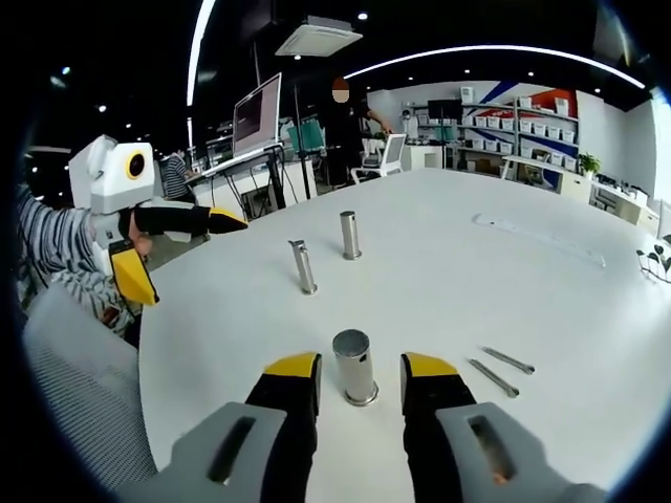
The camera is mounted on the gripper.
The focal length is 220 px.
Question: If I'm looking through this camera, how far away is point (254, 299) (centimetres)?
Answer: 25.3 centimetres

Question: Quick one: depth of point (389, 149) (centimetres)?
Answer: 189.9 centimetres

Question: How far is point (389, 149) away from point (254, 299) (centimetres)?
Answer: 202.3 centimetres

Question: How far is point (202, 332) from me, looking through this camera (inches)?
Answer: 8.0 inches

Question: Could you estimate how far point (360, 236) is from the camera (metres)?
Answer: 0.373 metres

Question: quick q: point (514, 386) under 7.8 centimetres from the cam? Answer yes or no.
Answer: no

